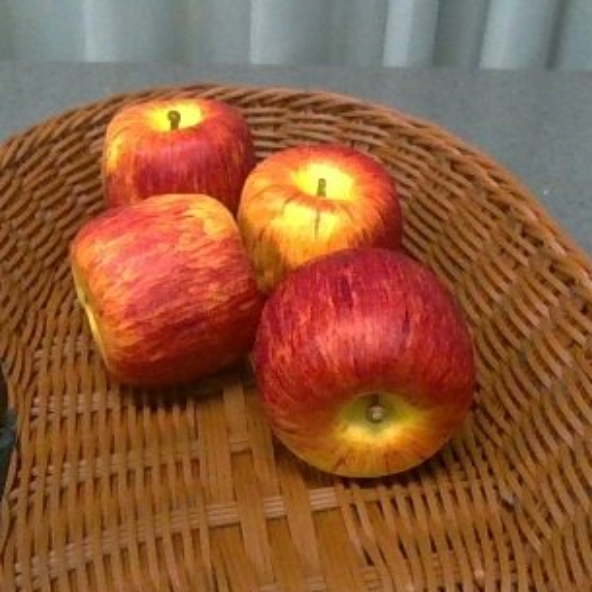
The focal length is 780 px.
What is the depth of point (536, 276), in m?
0.28
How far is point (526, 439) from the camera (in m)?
0.26
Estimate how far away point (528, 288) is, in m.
0.28
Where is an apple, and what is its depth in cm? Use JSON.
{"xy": [361, 350], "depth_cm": 22.1}
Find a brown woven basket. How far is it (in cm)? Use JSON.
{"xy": [160, 526], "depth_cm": 24.0}
